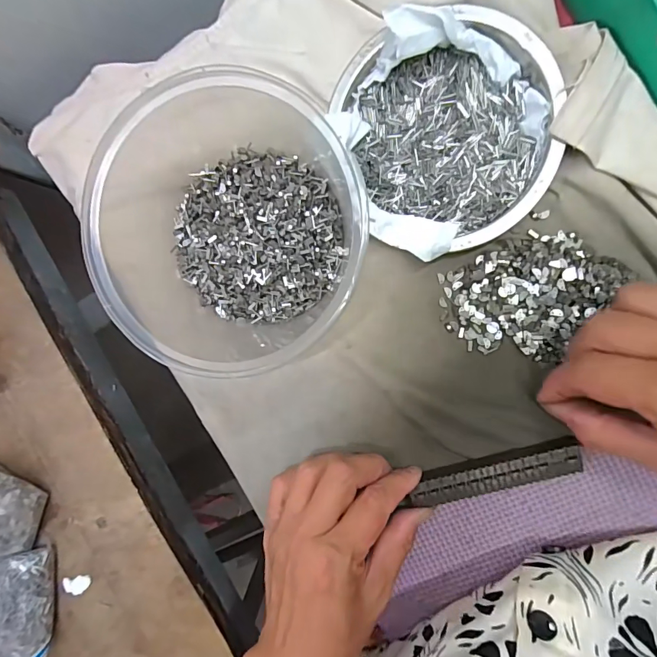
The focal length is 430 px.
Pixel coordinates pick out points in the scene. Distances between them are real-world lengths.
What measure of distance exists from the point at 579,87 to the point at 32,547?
41.8 centimetres

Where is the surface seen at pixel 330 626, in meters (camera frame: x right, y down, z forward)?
(0.001, 0.147, 0.211)

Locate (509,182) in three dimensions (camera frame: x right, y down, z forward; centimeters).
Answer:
(10.1, -8.1, 23.7)

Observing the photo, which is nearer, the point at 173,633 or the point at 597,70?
the point at 597,70

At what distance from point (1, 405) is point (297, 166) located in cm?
25.1

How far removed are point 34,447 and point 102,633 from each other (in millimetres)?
135

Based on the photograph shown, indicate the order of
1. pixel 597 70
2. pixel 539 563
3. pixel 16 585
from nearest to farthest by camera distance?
pixel 597 70, pixel 539 563, pixel 16 585

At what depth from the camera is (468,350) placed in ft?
0.827

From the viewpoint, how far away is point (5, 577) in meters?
0.269

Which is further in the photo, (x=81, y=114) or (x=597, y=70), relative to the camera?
(x=81, y=114)

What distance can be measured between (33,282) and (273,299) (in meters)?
0.163

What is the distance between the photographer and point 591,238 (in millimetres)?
234

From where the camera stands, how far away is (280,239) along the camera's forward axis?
0.820 ft

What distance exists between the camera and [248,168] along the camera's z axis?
0.251 meters

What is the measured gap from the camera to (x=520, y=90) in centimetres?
23.0

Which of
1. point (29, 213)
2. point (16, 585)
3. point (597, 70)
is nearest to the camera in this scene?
point (597, 70)

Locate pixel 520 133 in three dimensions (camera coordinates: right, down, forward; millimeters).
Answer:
(105, -107, 234)

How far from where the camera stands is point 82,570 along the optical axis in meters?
0.286

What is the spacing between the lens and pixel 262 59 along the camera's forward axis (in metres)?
0.261

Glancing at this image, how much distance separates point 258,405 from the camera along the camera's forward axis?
0.282 meters

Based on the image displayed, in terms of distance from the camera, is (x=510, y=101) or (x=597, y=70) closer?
(x=597, y=70)

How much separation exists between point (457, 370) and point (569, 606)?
125mm

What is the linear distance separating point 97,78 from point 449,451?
336mm
